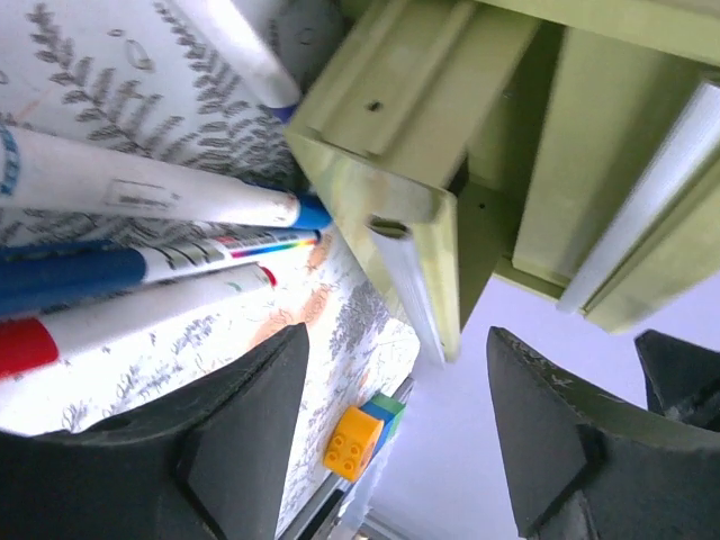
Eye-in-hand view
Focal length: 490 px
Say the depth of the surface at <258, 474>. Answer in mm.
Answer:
100 mm.
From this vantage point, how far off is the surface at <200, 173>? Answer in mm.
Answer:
141 mm.
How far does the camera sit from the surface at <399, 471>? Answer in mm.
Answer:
776 mm.
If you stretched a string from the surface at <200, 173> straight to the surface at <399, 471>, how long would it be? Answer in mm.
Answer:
736 mm.
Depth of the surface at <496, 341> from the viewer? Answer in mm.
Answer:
130 mm.
